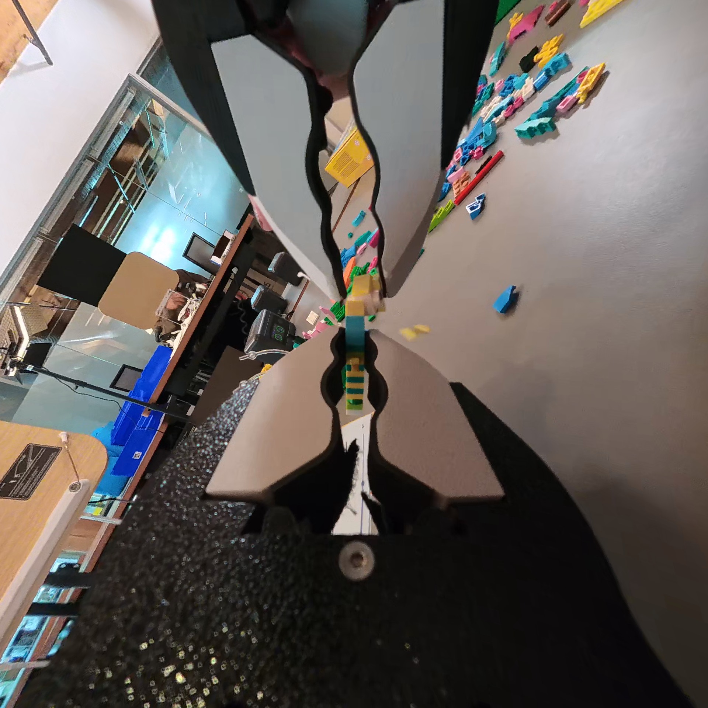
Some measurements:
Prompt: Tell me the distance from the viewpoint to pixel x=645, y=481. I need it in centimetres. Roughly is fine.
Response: 10 cm from the camera.

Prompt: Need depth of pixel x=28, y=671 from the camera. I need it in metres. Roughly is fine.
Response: It's roughly 1.37 m from the lens.

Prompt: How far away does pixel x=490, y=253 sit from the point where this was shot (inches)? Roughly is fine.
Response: Roughly 8 in.

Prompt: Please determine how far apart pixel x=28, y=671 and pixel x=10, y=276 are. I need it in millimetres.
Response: Straight line: 3179 mm.

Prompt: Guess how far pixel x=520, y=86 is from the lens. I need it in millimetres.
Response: It's roughly 250 mm from the lens.

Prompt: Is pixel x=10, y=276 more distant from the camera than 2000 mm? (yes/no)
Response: Yes

